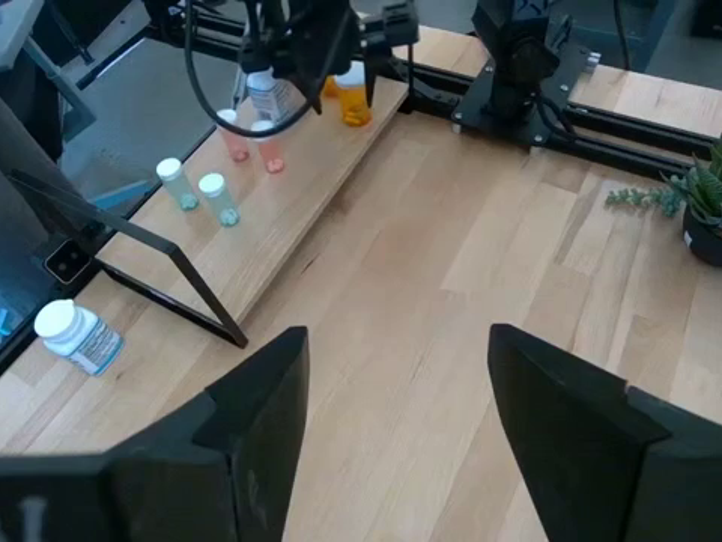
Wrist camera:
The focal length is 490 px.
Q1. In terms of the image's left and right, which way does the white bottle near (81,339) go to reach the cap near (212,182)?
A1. right

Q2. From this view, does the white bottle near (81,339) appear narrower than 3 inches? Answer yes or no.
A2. Yes.

